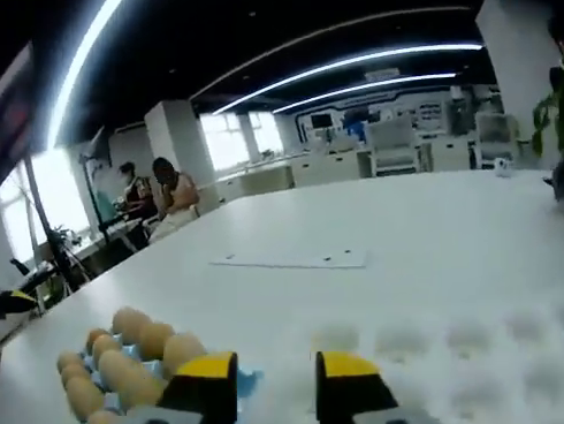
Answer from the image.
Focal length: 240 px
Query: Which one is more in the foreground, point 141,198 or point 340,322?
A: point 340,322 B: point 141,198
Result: A: point 340,322
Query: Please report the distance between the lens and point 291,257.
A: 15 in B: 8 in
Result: A: 15 in
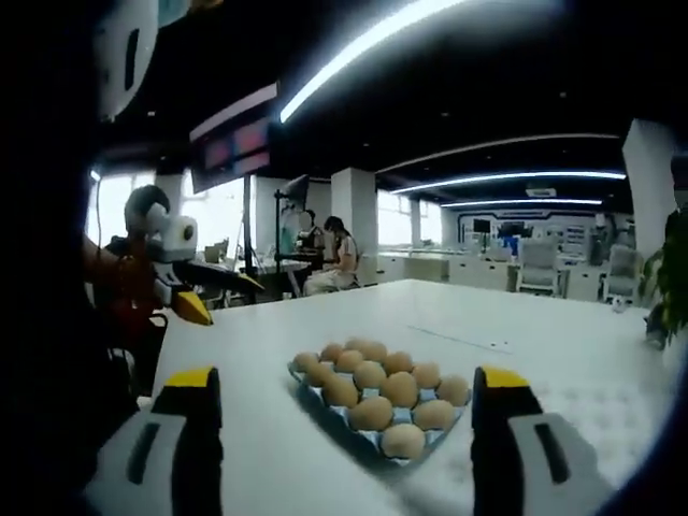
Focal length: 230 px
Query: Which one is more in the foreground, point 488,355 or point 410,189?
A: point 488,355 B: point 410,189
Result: A: point 488,355
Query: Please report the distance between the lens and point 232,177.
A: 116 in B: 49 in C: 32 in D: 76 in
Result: C: 32 in
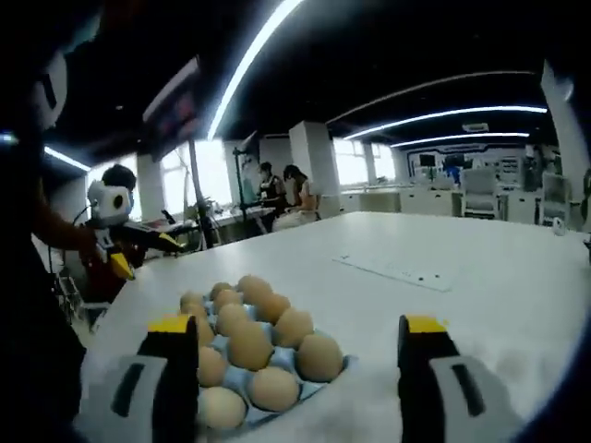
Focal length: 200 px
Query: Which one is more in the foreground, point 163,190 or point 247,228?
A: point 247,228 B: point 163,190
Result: A: point 247,228
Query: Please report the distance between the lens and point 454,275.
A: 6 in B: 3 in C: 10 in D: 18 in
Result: C: 10 in
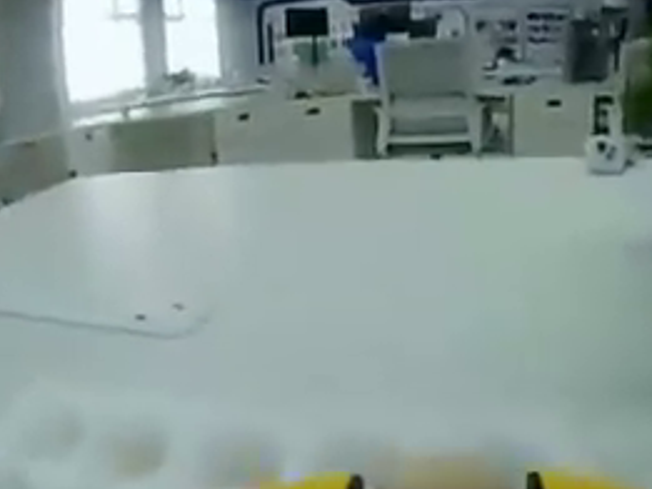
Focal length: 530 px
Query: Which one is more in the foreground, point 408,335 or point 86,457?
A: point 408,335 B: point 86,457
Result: B: point 86,457
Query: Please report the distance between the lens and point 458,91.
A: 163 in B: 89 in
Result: B: 89 in
